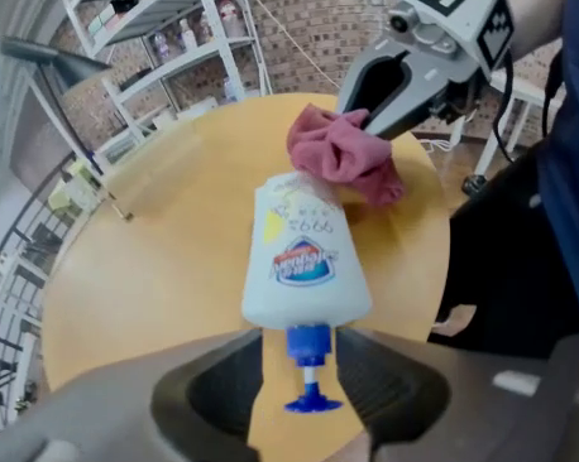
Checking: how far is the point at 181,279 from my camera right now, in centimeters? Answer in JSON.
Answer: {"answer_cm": 21.0}
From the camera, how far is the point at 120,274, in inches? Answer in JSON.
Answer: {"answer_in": 9.5}
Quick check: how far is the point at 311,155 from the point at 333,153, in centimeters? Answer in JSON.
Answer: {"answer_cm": 1.7}
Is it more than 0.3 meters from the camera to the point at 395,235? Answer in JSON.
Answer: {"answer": false}
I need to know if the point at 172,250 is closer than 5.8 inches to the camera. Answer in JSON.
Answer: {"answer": false}
